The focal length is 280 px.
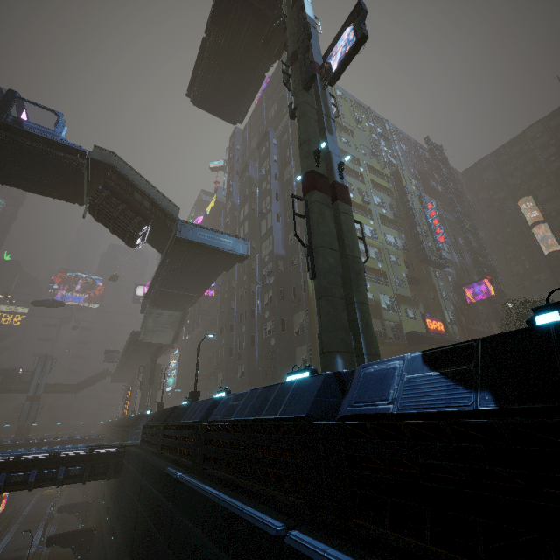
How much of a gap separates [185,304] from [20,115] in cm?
2173

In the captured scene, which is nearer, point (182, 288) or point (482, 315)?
point (182, 288)

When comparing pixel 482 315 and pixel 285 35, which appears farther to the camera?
pixel 482 315

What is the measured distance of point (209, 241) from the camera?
21.8 m

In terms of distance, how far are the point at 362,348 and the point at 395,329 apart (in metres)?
22.0

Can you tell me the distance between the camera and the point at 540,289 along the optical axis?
47906 mm

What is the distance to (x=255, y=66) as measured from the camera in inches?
970

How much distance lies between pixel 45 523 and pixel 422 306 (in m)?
55.1

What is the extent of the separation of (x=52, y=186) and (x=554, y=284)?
67.8 m

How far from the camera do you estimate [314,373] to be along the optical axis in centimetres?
725

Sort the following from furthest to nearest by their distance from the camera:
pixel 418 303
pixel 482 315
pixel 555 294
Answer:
pixel 555 294
pixel 482 315
pixel 418 303

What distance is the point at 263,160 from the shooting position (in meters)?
35.5

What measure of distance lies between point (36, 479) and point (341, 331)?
20667 mm

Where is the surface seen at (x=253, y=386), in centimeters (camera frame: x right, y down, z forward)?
(-263, 1047, 2758)

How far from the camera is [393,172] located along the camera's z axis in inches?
1671

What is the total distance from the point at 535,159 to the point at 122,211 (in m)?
70.0

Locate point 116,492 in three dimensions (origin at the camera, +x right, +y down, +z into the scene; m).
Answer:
(-11.45, 14.88, 19.64)

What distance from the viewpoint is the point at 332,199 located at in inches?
455

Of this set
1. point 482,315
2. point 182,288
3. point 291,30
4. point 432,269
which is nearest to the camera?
point 291,30

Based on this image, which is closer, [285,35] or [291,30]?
[291,30]

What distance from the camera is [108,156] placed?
20266 mm

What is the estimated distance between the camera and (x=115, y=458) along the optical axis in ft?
60.2

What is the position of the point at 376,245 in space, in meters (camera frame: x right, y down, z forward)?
(11.34, -4.05, 32.84)
